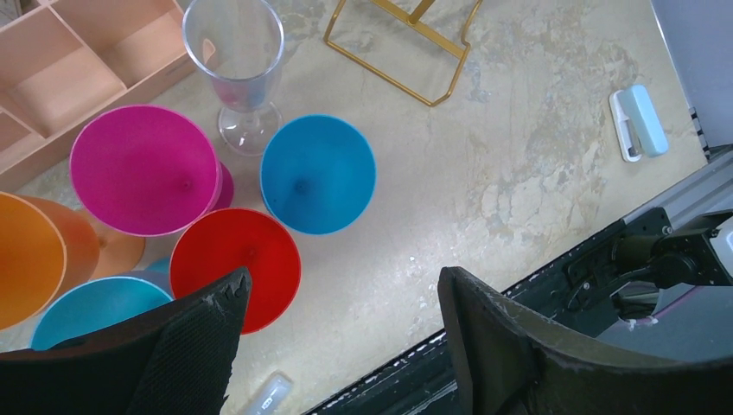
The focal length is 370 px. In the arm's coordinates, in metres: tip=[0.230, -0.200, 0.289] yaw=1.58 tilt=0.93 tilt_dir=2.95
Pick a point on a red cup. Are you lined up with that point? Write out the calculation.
Red cup: pixel (235, 238)
Spot straight below the gripper: (297, 249)
Error right in the image ≈ -0.055 m
Error up in the image ≈ 0.014 m
Image right, in the arm's axes = (cos(yaw), sin(yaw)) = (cos(1.58), sin(1.58)) = (-0.009, 1.000)
Image up, in the arm's axes = (-sin(yaw), cos(yaw)) = (-1.000, -0.009)
Move = error right × image right + error up × image up = -0.055 × (-0.009, 1.000) + 0.014 × (-1.000, -0.009) = (-0.014, -0.055) m
New position = tip + move = (0.230, -0.200) + (-0.014, -0.055) = (0.216, -0.255) m
Length of the move = √((-0.014)² + (-0.055)²) = 0.057 m
Lined up (within 0.02 m)? 0.057 ≥ 0.02, so no
